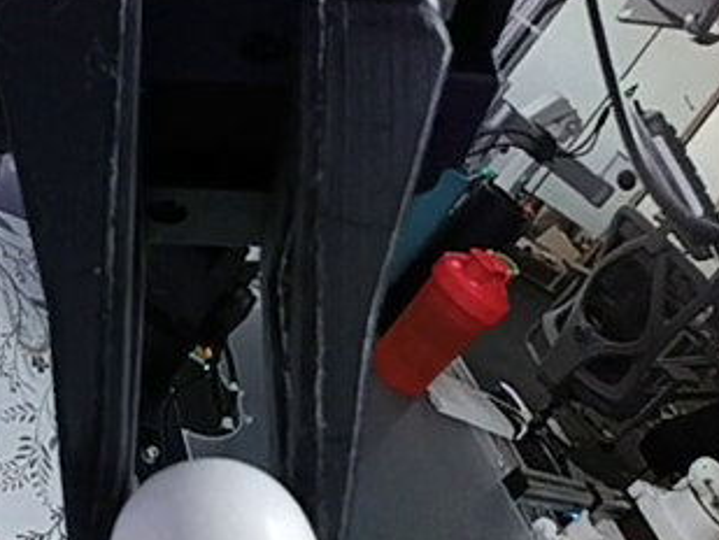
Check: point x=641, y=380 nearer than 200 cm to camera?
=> No.
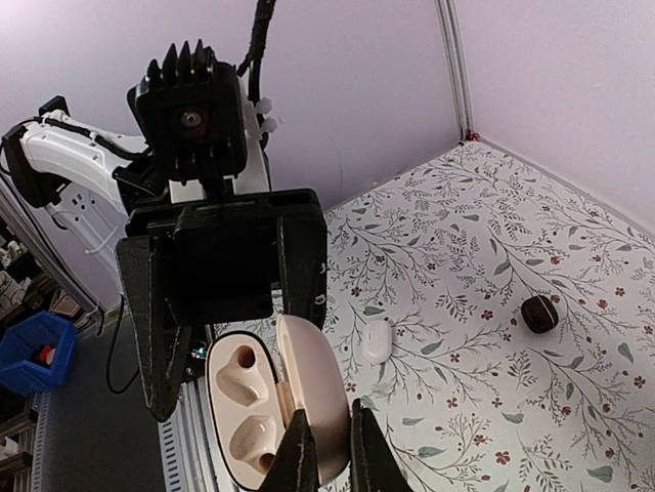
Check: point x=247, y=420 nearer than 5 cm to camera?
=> No.
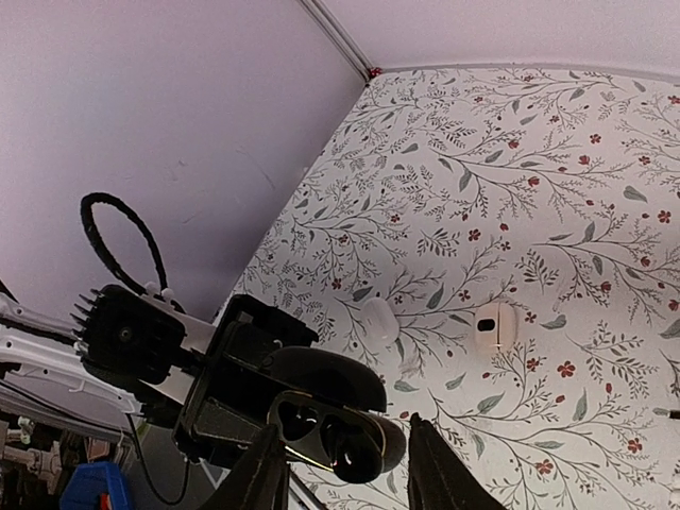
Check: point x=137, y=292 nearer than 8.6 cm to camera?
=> No.
